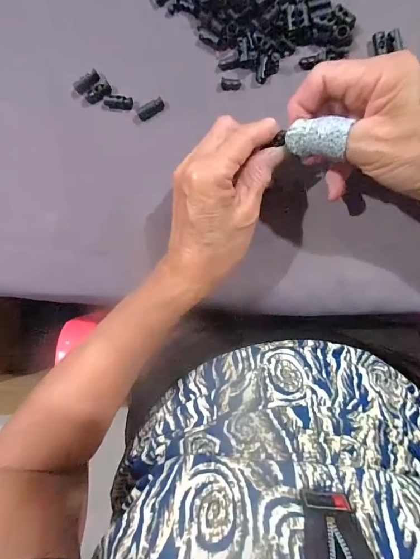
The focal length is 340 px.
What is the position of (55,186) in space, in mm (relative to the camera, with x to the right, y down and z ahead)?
(-248, -150, 547)

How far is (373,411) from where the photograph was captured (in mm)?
270

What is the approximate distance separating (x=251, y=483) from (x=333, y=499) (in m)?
0.048

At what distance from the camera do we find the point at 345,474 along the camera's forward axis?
0.706 ft

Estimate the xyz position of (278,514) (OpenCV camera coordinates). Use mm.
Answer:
(38, 130, 189)

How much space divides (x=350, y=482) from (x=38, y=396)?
23.0cm

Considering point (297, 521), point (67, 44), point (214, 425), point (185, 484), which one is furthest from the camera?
point (67, 44)

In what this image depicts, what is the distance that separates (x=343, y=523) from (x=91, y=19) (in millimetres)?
717

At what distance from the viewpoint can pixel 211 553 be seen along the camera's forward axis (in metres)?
0.171

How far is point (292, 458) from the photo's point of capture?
22.8 centimetres

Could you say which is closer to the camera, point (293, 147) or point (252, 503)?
point (252, 503)

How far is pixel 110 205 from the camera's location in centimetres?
61.7

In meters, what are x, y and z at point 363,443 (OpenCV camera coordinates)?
(0.108, 0.115, 0.241)

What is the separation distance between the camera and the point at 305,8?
0.267 metres

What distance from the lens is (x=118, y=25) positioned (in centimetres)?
57.9

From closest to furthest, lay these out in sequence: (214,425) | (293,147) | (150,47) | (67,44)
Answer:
(293,147) < (214,425) < (67,44) < (150,47)

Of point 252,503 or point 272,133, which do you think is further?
point 272,133

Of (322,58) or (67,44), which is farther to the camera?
(67,44)

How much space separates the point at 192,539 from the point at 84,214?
525mm

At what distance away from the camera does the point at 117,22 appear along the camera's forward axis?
0.577 metres

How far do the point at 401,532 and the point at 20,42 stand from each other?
0.684 m

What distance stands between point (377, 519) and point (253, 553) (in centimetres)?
7.5

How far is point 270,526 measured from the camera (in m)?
0.183
